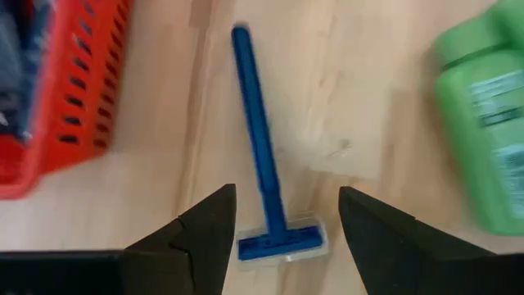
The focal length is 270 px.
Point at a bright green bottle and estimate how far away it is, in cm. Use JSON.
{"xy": [481, 81], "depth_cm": 11.4}
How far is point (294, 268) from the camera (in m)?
0.133
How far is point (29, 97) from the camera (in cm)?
10.7
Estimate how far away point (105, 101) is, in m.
0.120
